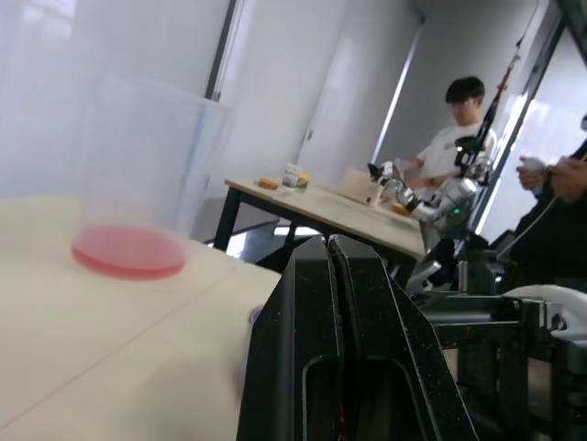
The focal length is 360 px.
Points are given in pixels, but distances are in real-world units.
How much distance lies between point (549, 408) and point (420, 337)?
0.089 meters

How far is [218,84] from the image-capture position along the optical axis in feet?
4.304

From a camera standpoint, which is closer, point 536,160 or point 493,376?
point 493,376

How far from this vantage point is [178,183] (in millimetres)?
493

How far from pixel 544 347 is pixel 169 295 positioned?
445 mm

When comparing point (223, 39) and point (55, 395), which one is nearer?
point (55, 395)

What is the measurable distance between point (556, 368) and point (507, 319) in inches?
0.76

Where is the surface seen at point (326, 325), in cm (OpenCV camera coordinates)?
(0.5, 1.7, 6.3)

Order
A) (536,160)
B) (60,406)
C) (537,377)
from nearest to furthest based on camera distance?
(537,377) → (60,406) → (536,160)

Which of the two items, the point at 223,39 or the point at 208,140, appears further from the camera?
the point at 223,39

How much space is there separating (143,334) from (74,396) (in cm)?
10.3

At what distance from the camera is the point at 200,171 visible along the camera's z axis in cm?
52.0

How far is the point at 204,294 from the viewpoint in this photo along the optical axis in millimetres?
514

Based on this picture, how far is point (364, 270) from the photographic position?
71 millimetres

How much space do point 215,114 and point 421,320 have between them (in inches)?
18.67

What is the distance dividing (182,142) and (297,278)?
1.452 ft

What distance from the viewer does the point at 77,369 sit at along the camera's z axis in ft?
1.020

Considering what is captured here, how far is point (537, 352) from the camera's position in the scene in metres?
0.120

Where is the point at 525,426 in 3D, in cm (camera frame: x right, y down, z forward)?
(7.4, 6.5, 11.7)

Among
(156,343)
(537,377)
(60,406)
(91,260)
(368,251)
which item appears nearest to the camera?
(368,251)

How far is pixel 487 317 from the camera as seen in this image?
4.89 inches

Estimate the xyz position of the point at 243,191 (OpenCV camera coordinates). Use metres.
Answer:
(-0.209, -0.130, 1.409)

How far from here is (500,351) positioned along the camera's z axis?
127mm
